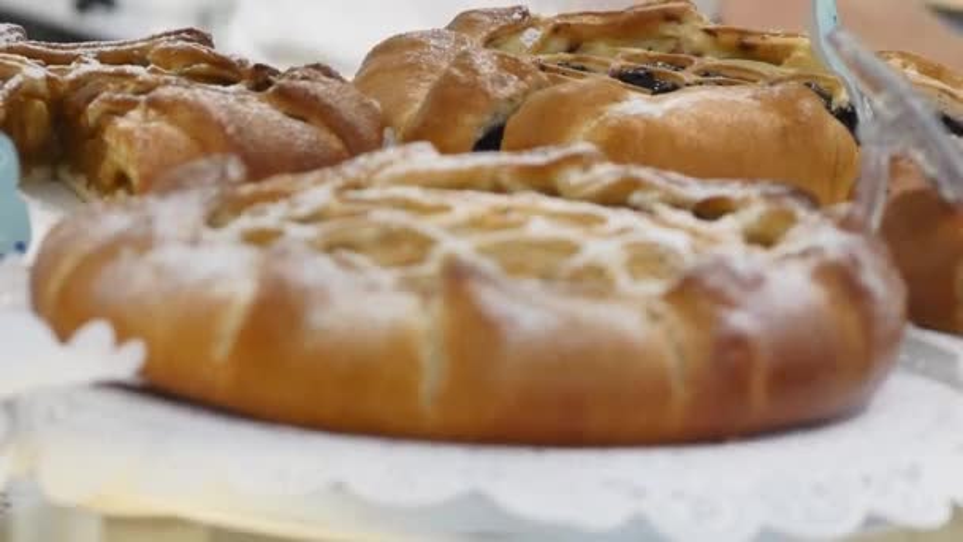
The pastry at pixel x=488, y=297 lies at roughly 661 millimetres from the camera.
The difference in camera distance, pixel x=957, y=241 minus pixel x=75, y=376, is 188 millimetres.
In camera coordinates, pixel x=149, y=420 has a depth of 653 millimetres.
